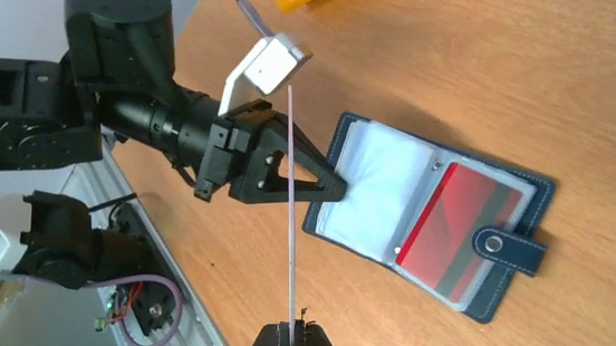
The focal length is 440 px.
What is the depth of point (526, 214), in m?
0.283
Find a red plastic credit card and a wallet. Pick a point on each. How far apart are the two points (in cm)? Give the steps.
Red plastic credit card: at (469, 200), depth ≈ 30.3 cm
Wallet: at (446, 217), depth ≈ 30.9 cm
Gap in the image plane ≈ 1.8 cm
Depth gap = 30.9 - 30.3 = 0.6 cm
Straight-line distance = √(gap in the image plane² + depth gap²) = √(1.8² + 0.6²) = 1.9 cm
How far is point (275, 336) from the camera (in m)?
0.082
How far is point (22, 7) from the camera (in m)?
0.606
